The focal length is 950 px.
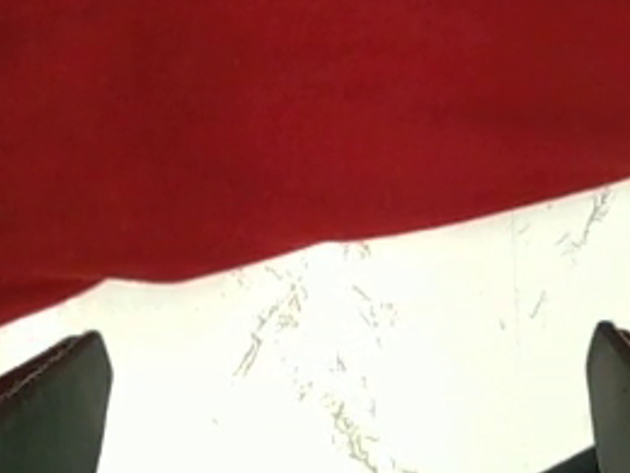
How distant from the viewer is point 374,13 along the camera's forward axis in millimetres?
328

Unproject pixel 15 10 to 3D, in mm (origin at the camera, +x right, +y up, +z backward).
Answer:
(-80, 61, -257)

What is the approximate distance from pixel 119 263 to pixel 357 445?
0.129 metres

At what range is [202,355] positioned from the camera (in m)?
0.316

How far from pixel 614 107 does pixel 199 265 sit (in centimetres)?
21.3

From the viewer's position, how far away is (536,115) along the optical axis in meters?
0.385

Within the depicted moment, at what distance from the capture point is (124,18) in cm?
27.5

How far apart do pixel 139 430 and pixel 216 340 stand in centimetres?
3.8

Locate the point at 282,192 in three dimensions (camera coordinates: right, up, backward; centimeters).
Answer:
(-1.1, 1.4, -31.5)

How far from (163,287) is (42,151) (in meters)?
0.062

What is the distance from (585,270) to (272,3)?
0.206 meters

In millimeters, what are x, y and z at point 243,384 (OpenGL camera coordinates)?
(-24, -50, -327)

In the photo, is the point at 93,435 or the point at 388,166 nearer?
the point at 93,435

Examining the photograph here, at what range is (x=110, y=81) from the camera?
275 millimetres

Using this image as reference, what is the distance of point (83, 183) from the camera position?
27.3 centimetres

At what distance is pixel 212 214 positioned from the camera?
0.982 feet

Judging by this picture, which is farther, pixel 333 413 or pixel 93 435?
pixel 333 413

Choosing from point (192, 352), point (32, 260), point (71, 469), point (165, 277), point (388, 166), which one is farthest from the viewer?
point (388, 166)

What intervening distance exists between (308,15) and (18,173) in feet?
0.357

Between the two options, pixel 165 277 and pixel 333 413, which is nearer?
pixel 165 277

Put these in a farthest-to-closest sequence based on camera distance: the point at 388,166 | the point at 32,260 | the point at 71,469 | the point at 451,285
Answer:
the point at 451,285
the point at 388,166
the point at 32,260
the point at 71,469

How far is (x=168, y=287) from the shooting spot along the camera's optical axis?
1.003 feet

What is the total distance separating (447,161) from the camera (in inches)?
14.09
